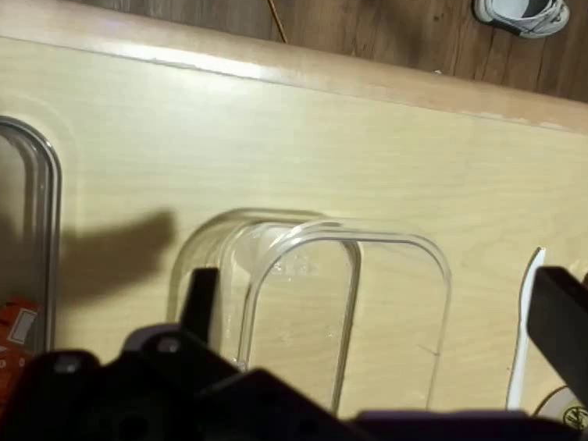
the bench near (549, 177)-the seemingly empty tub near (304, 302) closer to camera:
seemingly empty tub
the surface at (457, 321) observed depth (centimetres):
45.3
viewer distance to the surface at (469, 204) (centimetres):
43.4
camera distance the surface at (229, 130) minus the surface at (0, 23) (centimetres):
6.0
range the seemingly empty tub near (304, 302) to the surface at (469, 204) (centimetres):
14.8
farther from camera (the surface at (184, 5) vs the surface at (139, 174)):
surface at (184, 5)
